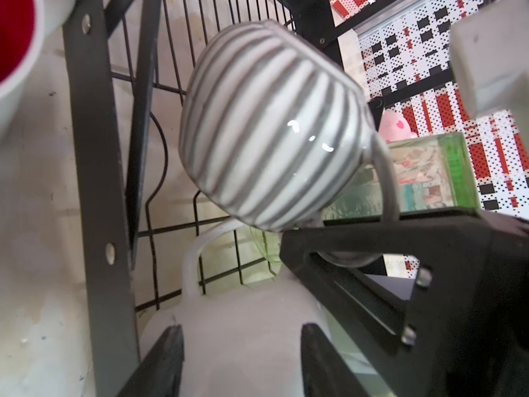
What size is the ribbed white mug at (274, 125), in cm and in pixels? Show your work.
True span ≈ 8.6 cm
Edges: (180, 135), (371, 116)
Span in pixels = √((371 − 180)² + (135 − 116)²) = 192 px
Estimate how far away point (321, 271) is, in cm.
13.2
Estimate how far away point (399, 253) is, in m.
0.105
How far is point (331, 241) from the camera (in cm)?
12.3
